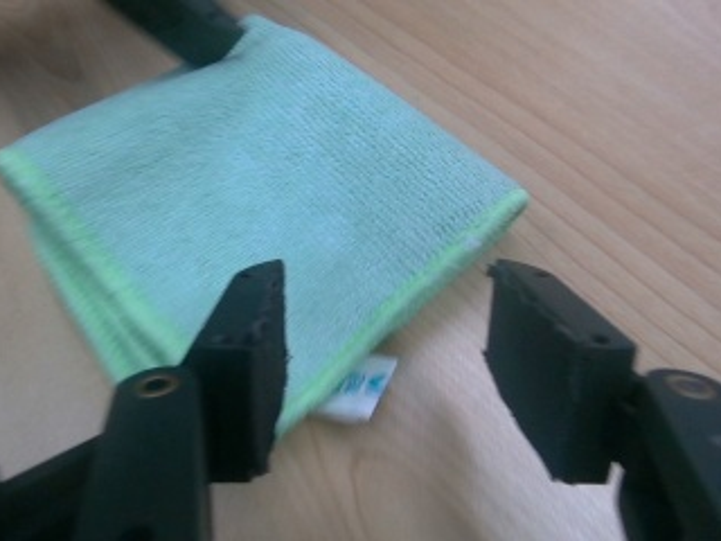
distance from the surface at <688, 154> to the surface at <359, 226> (cm)? Return JSON.
=> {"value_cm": 12.4}
distance from the surface at <61, 404> to the surface at <476, 165> (cm)? Return JSON.
=> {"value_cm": 14.9}
distance from the surface at <490, 240> to the surface at <415, 327> (cm)? Return JSON.
=> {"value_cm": 3.5}
